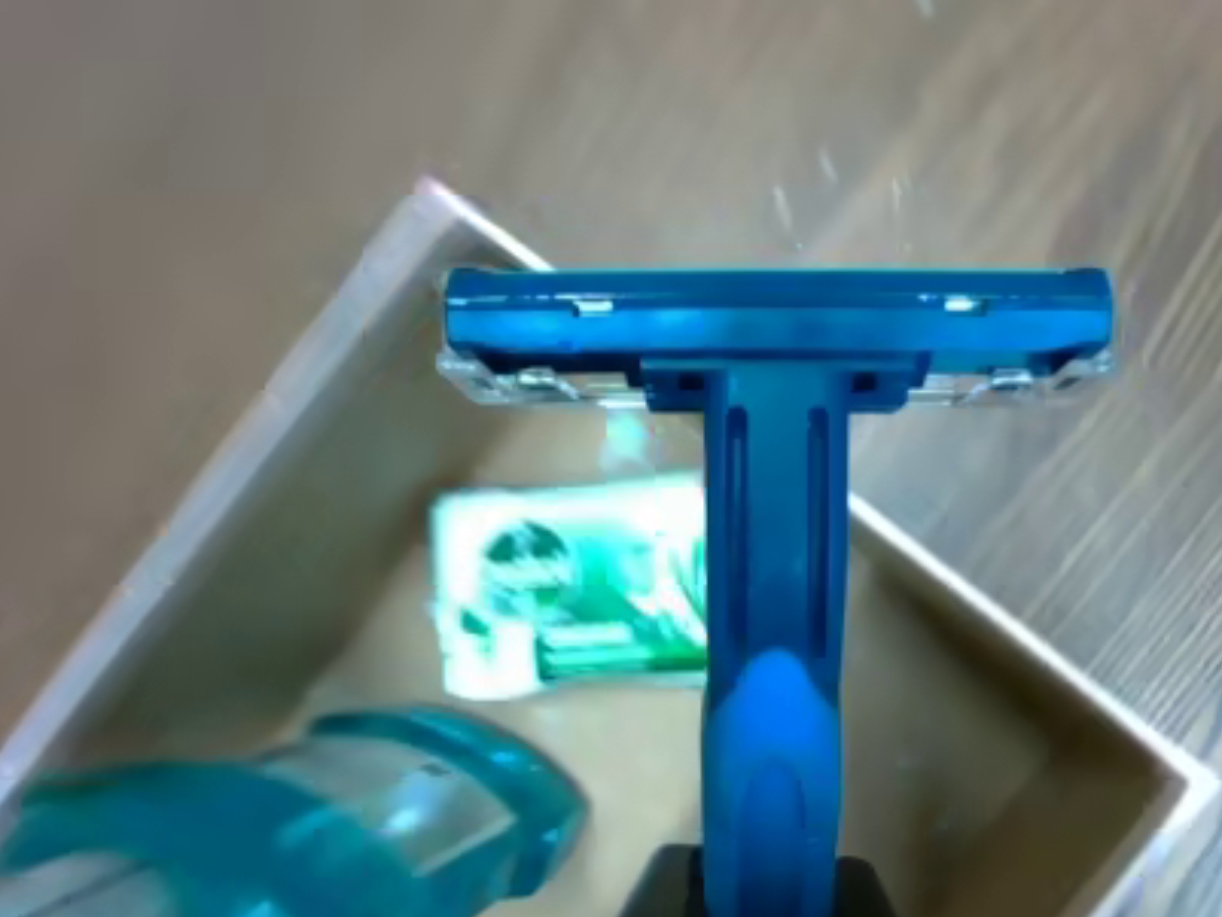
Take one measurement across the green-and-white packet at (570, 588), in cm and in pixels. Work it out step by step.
True size ~ 5.0 cm
Edges: (562, 488), (578, 677)
Size in the image = sqrt((578 - 562)**2 + (677 - 488)**2) = 190 px
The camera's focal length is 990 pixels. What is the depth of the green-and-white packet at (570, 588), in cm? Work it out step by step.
Depth = focal length * true size / size in the image = 990 * 5.0 / 190 = 26.1 cm
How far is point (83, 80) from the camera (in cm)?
32.2
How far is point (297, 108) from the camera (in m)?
0.312
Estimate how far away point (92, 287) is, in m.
0.318
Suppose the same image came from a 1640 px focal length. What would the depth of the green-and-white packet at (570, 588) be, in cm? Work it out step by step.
Depth = focal length * true size / size in the image = 1640 * 5.0 / 190 = 43.2 cm
